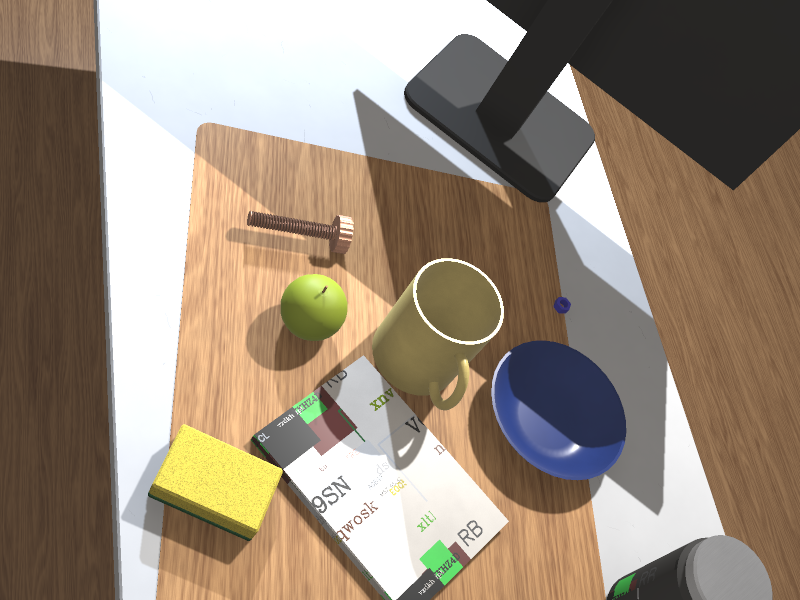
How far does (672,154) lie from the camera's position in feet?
7.81

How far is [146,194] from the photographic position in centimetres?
97.0

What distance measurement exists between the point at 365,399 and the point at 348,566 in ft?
0.52

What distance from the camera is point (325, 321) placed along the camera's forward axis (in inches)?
35.94

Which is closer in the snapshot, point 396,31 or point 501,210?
point 501,210

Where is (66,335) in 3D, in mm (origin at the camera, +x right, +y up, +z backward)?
(-533, -57, -1582)

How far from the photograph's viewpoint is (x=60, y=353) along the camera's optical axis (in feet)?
5.13

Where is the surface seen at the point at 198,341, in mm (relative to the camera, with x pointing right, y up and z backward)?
(-185, -38, -909)

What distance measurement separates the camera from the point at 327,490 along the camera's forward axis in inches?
34.26

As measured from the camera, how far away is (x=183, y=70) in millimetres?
1068

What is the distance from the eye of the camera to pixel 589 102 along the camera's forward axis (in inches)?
93.12

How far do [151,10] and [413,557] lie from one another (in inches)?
25.86

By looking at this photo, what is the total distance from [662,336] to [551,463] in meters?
1.17

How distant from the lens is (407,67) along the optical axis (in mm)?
1200

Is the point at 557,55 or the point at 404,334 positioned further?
the point at 557,55

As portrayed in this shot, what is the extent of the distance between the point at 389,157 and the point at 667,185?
1.36 m

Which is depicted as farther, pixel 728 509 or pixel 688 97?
pixel 728 509
